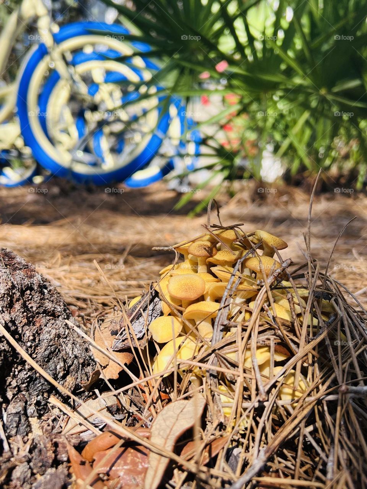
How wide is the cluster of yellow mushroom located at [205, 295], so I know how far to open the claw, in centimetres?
10.7 cm
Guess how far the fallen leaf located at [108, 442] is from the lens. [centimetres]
29.3 cm
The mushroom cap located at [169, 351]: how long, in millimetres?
33 mm
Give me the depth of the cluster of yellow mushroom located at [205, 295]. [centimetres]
34.2 cm
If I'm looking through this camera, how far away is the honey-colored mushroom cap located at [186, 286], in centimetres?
32.0 cm
